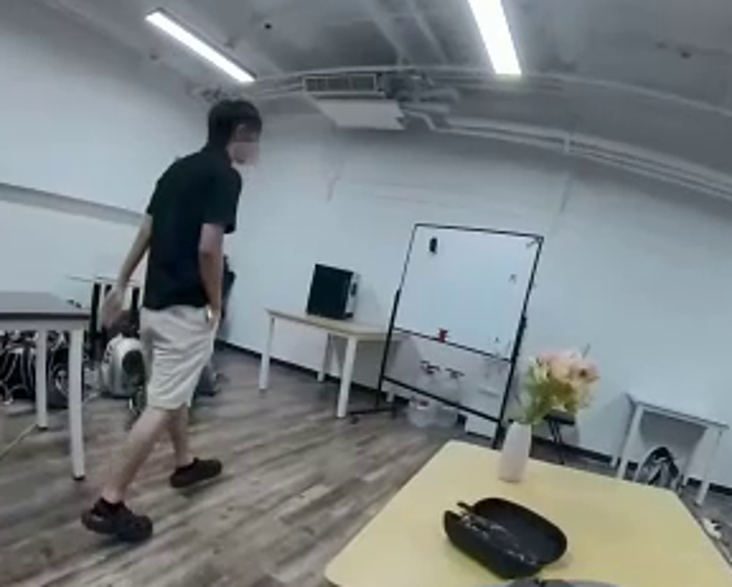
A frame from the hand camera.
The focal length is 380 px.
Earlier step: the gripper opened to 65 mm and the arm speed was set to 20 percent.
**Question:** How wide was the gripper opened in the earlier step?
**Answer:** 65 mm

**Question:** Any idea how far the spot at [334, 410] is from the spot at [575, 405]? Measure in meters. Just the number.
**Answer:** 3.12

**Question:** How far off is the person at [184, 311] from the case at [504, 539]? Measure in meters. Just the number.
**Answer:** 1.57

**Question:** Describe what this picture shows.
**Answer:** A person in a dark shirt and light shorts walks through a white-walled room with tables, a whiteboard on a stand, and a yellow table holding a vase of flowers and a black dish.

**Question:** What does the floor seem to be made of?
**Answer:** The floor seems to be made of wood or wood-look planks.

**Question:** The spot at [509, 288] to the spot at [606, 146], how far? Measure in meters. Just the number.
**Answer:** 1.60

**Question:** Which of the case at [504, 539] or the spot at [575, 405] is the shorter distance from the camera?
**Answer:** case at [504, 539]

